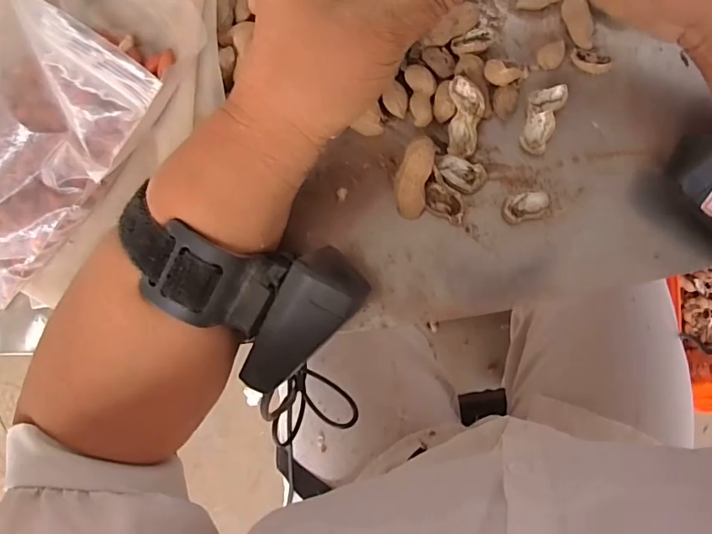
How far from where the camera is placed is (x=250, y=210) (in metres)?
0.194

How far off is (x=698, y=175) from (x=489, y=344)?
879mm

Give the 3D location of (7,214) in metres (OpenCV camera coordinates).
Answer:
(-0.210, -0.024, 0.256)

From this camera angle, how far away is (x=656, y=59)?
0.724 ft

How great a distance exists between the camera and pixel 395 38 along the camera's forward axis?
0.169m

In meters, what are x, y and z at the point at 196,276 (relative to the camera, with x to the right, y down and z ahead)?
(-0.062, 0.005, 0.193)

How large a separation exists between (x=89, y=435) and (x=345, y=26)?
21.1 cm

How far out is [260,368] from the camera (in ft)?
0.738

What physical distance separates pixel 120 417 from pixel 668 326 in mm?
497

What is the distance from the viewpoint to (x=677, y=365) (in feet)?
1.519

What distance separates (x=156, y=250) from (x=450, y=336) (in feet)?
2.858

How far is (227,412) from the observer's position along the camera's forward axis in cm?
103.6

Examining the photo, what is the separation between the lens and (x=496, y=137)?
0.796 feet

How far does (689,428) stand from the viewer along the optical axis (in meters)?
0.452

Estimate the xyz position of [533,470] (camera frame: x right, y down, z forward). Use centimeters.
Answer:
(8.9, 10.9, 24.3)

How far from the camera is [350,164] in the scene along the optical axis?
253mm
